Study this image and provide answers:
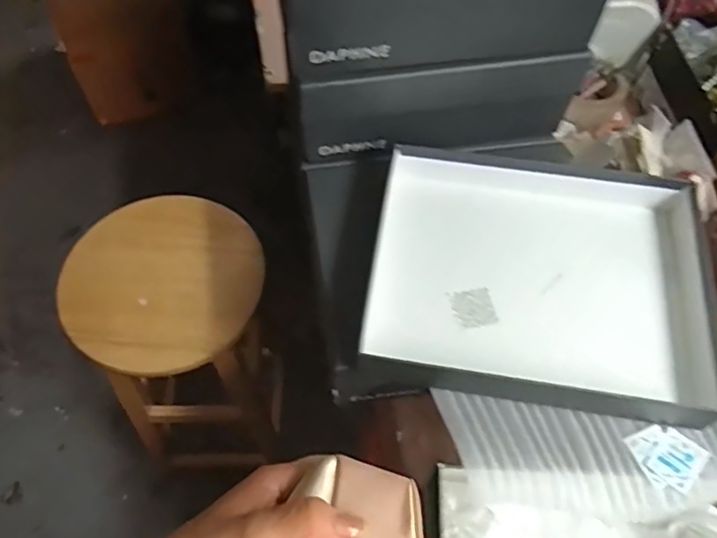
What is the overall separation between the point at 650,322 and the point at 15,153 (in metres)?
1.744

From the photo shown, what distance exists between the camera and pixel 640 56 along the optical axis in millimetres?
880

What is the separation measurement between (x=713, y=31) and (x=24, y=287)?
1546mm

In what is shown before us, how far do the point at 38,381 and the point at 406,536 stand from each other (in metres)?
1.300

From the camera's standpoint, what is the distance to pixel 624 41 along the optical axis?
0.852 meters

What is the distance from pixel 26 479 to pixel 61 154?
2.915 feet

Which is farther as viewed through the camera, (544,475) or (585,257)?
(585,257)

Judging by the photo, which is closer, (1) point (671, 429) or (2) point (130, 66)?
(1) point (671, 429)

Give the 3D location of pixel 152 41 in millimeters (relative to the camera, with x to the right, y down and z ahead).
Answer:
(-537, -593, 1574)

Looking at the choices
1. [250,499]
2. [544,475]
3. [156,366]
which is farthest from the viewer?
[156,366]

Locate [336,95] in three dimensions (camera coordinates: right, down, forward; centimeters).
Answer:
(-2.2, -17.4, 60.4)

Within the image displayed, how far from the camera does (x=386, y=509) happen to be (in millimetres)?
304

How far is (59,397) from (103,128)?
0.761 m

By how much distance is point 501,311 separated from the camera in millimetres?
585

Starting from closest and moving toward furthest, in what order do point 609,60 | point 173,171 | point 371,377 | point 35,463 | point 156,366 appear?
point 371,377 < point 156,366 < point 609,60 < point 35,463 < point 173,171

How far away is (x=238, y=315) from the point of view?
2.630 feet

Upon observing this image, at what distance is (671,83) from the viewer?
2.643 ft

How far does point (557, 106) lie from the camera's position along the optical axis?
0.667 m

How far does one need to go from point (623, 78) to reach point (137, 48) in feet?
4.030

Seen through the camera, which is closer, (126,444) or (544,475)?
(544,475)

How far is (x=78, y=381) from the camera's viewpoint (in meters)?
1.343

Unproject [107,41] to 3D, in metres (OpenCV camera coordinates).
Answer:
(-0.639, -0.578, 1.533)

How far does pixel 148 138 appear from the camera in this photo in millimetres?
1717
